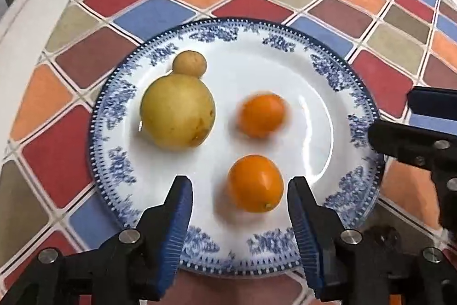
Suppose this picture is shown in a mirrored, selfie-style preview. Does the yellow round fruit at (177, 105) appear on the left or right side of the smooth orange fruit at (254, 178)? right
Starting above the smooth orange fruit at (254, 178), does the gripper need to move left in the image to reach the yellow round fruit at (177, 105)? yes
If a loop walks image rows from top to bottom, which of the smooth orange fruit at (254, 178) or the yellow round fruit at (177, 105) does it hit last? the smooth orange fruit
